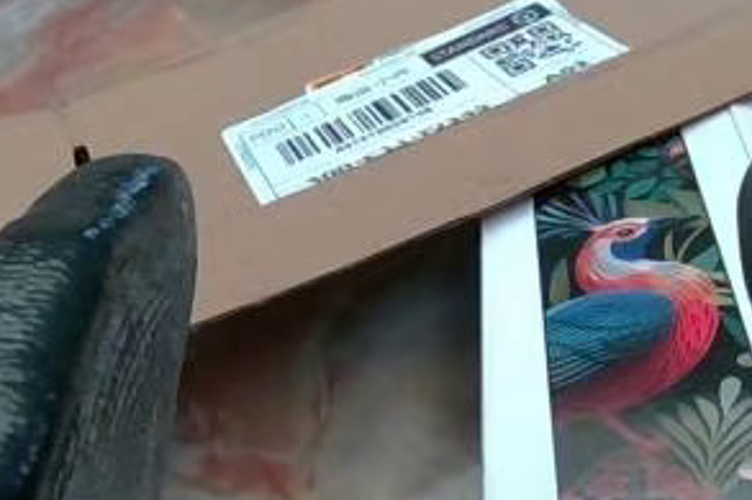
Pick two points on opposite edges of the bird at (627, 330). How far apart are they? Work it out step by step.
Actual span ≈ 3.2 cm
Endpoints: (547, 330), (717, 330)
Apparent span = 717 - 547 = 170 px
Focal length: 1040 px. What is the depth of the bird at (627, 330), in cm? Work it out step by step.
Distance = focal length · actual span / apparent span = 1040 · 3.2 / 170 = 19.6 cm
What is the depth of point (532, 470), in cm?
17.9
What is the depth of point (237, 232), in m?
0.24
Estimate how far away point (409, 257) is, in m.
0.28
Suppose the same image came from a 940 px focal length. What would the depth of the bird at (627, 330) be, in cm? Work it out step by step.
Distance = focal length · actual span / apparent span = 940 · 3.2 / 170 = 17.7 cm
